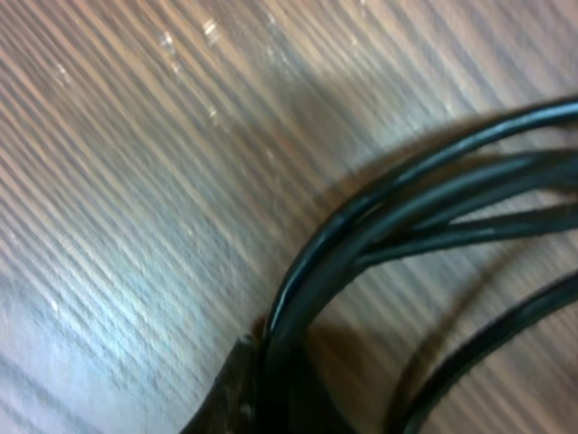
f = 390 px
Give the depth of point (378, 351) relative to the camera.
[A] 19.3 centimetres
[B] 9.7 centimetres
B
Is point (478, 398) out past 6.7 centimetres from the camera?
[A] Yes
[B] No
A
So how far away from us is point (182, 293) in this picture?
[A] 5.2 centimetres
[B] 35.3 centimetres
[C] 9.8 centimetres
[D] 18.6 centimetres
C
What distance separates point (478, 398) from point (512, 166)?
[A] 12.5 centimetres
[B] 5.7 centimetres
B
